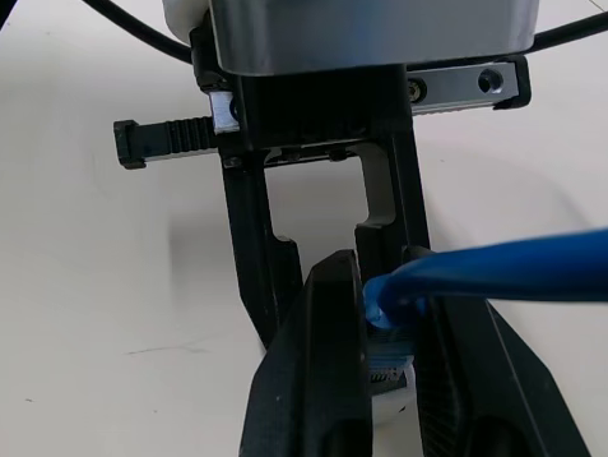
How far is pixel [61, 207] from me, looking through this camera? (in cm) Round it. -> 19 cm
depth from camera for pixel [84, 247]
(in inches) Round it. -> 7 in
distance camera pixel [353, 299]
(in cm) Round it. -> 8 cm
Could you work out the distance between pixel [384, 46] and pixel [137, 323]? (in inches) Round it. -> 5 in
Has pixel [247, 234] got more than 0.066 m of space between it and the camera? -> Yes
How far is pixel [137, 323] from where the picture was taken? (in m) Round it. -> 0.17 m
